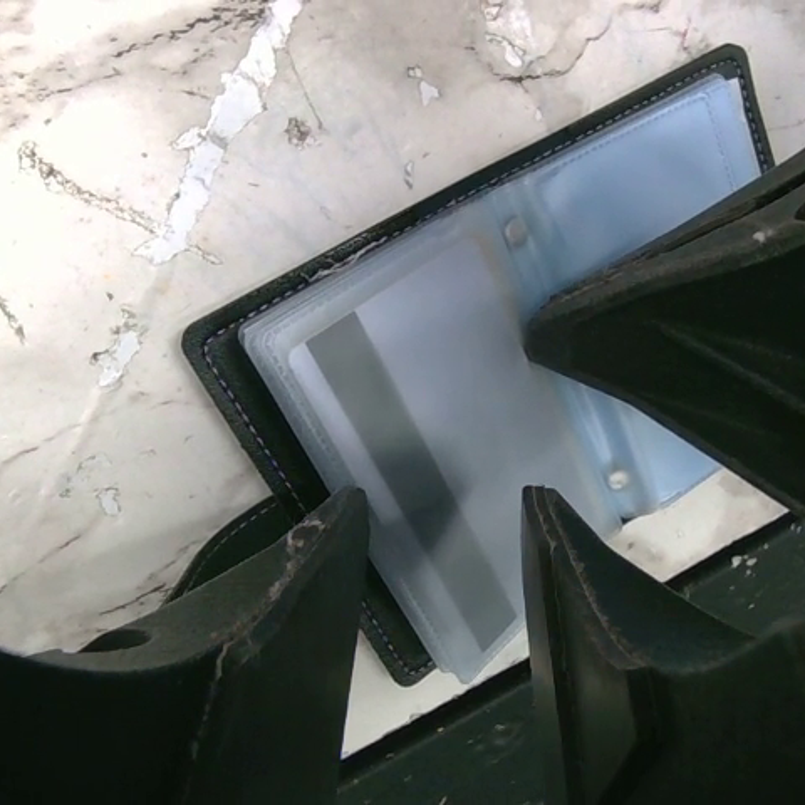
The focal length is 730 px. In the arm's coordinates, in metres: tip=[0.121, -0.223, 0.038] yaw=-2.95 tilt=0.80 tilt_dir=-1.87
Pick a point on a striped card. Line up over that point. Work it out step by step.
Striped card: at (403, 438)
Spot straight below the gripper: (423, 486)
Gap right in the image ≈ -0.005 m
Gap up in the image ≈ 0.011 m
Image right, in the arm's axes = (cos(yaw), sin(yaw)) = (cos(-2.95), sin(-2.95)) = (-0.982, -0.190)
Image up, in the arm's axes = (-sin(yaw), cos(yaw)) = (0.190, -0.982)
Move = gap right × image right + gap up × image up = -0.005 × (-0.982, -0.190) + 0.011 × (0.190, -0.982) = (0.007, -0.010) m
Goal = tip + move = (0.121, -0.223) + (0.007, -0.010) = (0.128, -0.233) m
Length of the move = √(0.007² + (-0.010)²) = 0.012 m
Lined up to begin with (within 0.02 m)? 0.012 < 0.02, so yes
